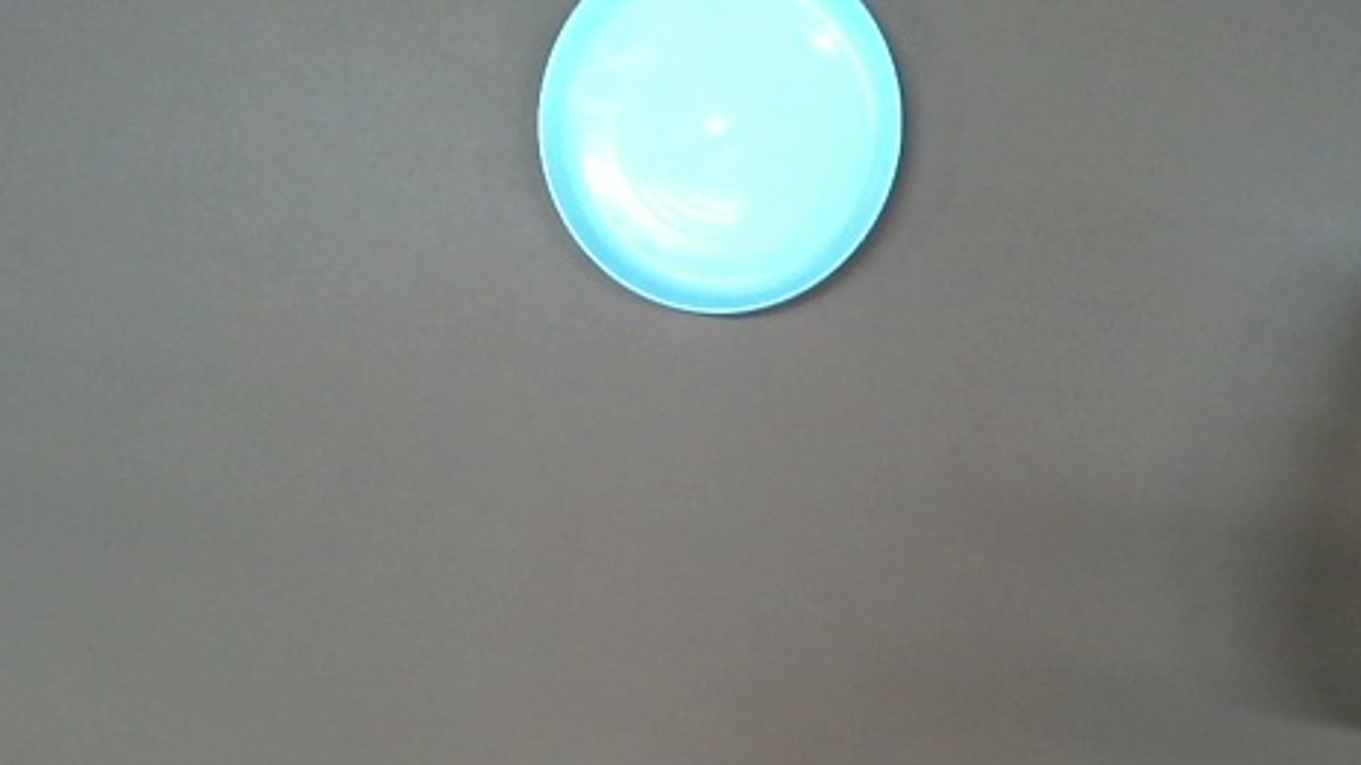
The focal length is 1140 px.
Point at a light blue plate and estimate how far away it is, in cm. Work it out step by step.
Pixel: (723, 92)
Endpoints: (541, 123), (901, 123)
Size in pixels = 901 - 541 = 360 px
Physical size ≈ 18.4 cm
Distance = focal length · physical size / size in pixels = 1140 · 18.4 / 360 = 58.3 cm
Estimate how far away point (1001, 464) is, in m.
0.612
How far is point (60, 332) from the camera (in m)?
0.634
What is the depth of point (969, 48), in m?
0.575
